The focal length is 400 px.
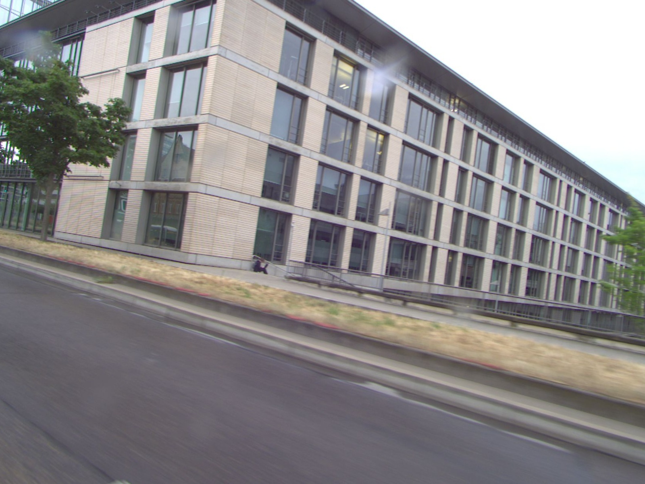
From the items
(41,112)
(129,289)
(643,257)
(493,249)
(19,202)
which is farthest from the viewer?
(493,249)

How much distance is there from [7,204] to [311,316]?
127ft

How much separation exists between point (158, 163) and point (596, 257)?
58981mm

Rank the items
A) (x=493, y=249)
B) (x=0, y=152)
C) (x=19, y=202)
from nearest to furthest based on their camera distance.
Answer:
(x=0, y=152) < (x=19, y=202) < (x=493, y=249)

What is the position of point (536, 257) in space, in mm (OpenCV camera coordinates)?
(24930, 1775, 45539)

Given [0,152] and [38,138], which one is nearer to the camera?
[38,138]

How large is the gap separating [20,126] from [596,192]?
64.9 meters

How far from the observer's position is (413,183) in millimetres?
32373

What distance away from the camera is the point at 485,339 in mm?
7996

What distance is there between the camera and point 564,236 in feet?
163

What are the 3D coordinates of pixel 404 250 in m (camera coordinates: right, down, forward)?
(6.71, 0.64, 32.12)

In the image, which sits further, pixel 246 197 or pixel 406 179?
pixel 406 179

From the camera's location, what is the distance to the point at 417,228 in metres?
33.3

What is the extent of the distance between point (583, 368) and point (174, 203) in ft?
78.2

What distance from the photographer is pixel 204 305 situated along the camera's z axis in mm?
7367

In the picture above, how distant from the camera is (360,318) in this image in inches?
364

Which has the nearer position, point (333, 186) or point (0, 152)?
point (333, 186)

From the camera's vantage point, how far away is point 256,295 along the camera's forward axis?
11360mm

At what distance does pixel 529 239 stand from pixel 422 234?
1729 centimetres

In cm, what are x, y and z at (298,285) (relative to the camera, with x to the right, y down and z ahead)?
(-110, 194, 1845)

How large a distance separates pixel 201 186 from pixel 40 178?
733 centimetres

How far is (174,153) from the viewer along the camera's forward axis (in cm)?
2388

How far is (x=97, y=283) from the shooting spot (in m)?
8.72
